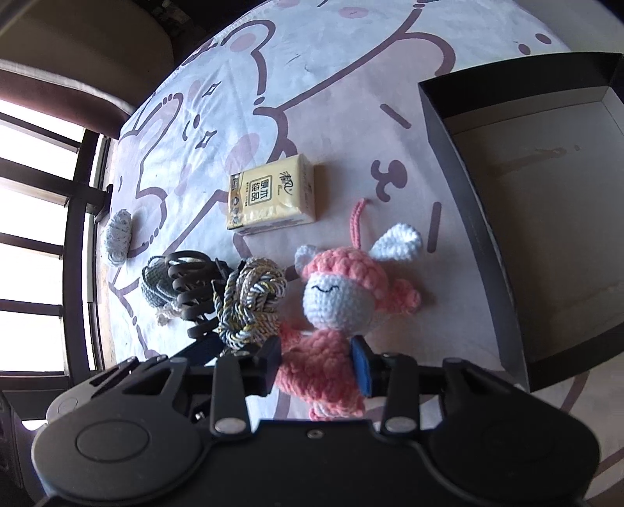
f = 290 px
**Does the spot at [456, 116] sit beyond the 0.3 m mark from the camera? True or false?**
false

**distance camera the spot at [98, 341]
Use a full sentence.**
The range from the camera to the spot at [98, 341] is 0.502 m.

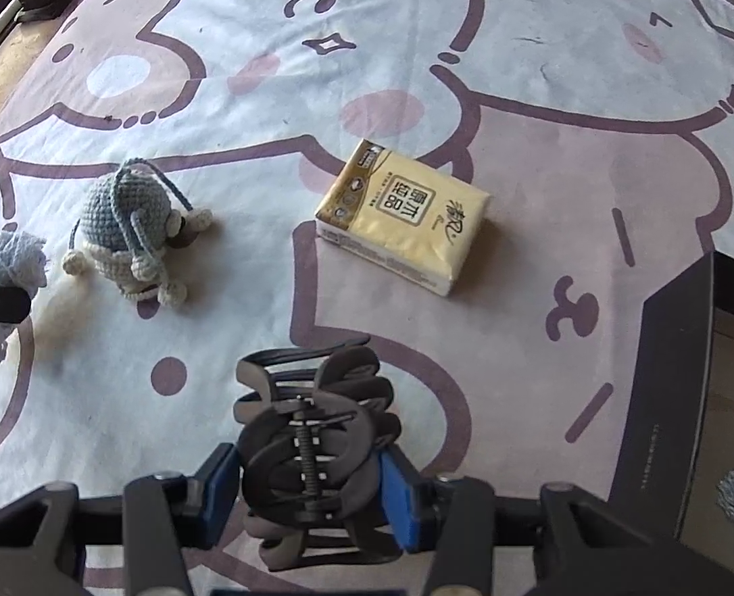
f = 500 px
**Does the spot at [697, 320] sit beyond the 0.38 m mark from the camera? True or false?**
false

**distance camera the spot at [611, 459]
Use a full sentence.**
The range from the camera to the spot at [611, 459] is 0.221 m.

